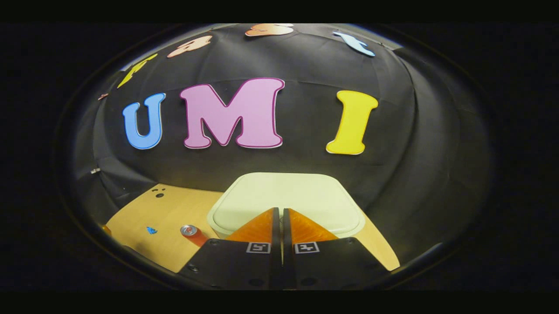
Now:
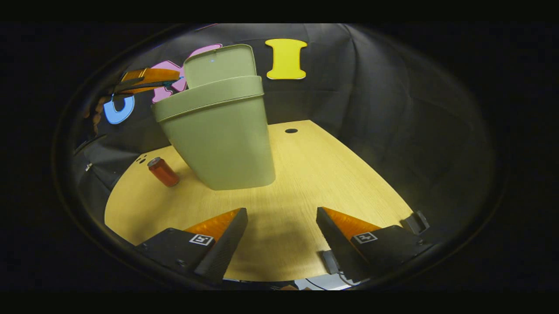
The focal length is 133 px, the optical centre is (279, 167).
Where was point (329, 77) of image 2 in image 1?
[380, 152]
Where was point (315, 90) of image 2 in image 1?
[363, 164]
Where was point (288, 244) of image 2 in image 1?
out of view
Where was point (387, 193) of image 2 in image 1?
[388, 268]
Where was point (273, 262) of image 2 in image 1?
out of view
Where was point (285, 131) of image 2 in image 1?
hidden
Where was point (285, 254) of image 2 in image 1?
out of view
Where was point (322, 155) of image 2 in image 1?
hidden
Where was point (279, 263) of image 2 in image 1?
out of view
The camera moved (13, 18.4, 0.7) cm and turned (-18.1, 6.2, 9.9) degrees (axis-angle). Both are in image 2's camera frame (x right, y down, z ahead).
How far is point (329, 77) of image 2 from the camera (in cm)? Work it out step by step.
Match in image 1: (380, 152)
Lens distortion: too large to triangulate
Depth ≈ 42.0 cm
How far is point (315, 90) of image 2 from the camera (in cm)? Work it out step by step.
Match in image 1: (363, 164)
Lens distortion: too large to triangulate
Depth ≈ 48.3 cm
